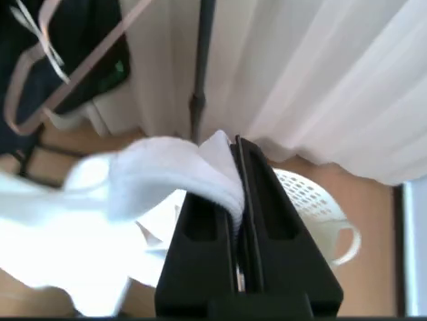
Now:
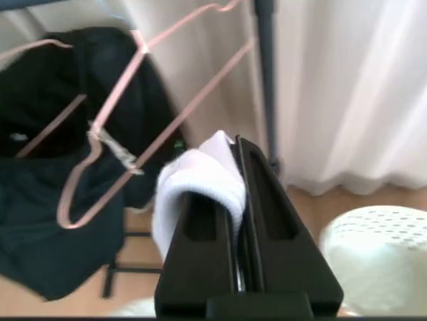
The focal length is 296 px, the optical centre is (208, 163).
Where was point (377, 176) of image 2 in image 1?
[289, 147]
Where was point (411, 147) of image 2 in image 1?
[321, 127]
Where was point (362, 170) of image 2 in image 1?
[278, 139]
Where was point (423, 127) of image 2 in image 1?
[335, 112]
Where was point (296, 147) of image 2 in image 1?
[228, 101]
